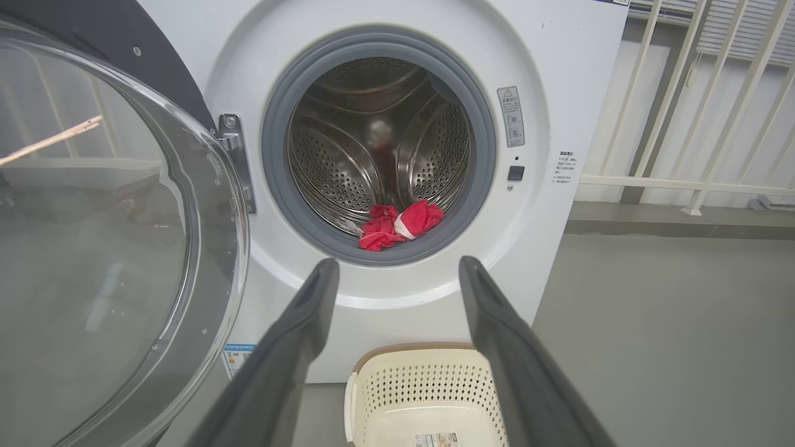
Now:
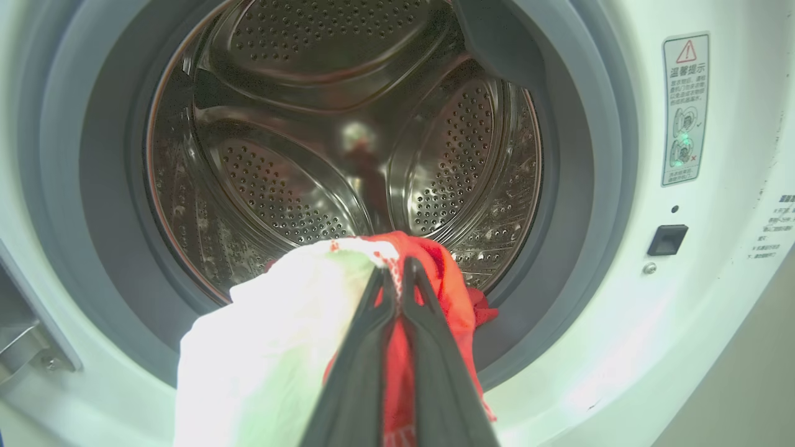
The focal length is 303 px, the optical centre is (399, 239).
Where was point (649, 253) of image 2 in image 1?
[508, 179]
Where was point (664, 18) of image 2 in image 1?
[495, 81]
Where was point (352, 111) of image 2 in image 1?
[377, 113]
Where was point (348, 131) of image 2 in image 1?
[374, 126]
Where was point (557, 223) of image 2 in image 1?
[470, 165]
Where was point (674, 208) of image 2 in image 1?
[516, 158]
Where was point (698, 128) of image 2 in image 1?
[519, 122]
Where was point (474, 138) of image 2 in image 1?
[455, 134]
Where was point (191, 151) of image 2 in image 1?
hidden
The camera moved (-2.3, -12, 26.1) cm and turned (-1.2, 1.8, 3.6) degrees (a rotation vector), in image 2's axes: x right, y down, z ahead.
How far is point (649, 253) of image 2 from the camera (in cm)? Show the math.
Same point in image 1: (508, 179)
Lens distortion: small
With the camera's turn undone = (508, 179) rotated by (1.2, -1.8, -3.6) degrees = (494, 167)
Shift in x = 494 - 649 = -155 px
Pixels from centre = 494 - 399 = 95 px
Depth = (focal length * move right - pixels from centre * move ahead) / shift = (303 * (-2.3) - 95 * 26.1) / (-155) = (-696.9 - 2479.5) / (-155) = -3176.4 / (-155) = 20.5 cm
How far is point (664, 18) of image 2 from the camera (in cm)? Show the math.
Same point in image 1: (495, 81)
Lens distortion: too large to triangulate
Depth by eye ≈ 13.2 cm
